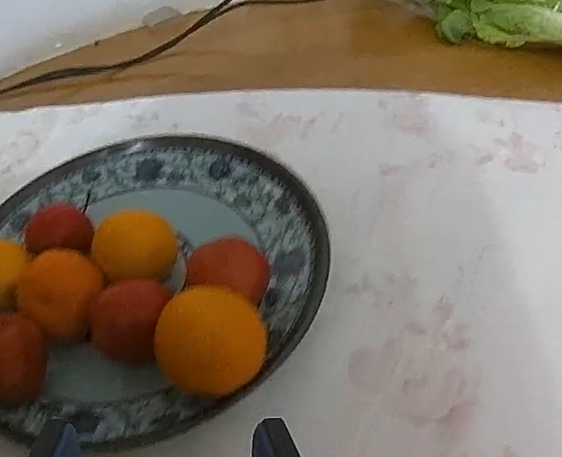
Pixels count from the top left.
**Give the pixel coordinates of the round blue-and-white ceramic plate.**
(x=252, y=190)

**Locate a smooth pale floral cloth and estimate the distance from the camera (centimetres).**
(x=531, y=327), 18 centimetres

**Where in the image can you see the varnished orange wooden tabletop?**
(x=329, y=36)

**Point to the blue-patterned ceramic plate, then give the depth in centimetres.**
(x=297, y=214), 22 centimetres

